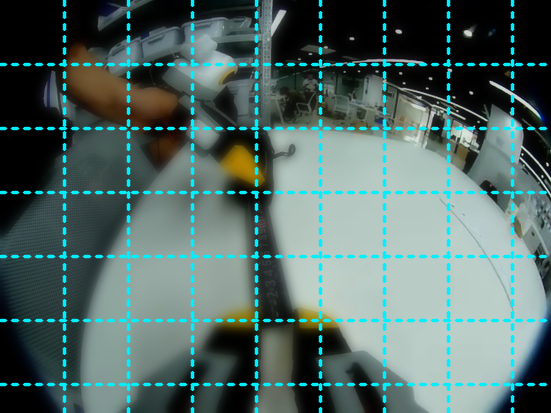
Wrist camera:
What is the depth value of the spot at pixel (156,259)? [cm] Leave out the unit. 15.9
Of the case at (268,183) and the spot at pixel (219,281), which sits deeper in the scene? case at (268,183)
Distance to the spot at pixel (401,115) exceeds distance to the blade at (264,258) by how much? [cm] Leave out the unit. 356.4
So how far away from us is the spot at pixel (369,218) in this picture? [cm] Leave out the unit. 21.1
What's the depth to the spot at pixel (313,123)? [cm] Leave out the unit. 383.8
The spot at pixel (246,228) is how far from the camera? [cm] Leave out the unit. 19.4
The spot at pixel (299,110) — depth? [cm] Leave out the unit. 382.6
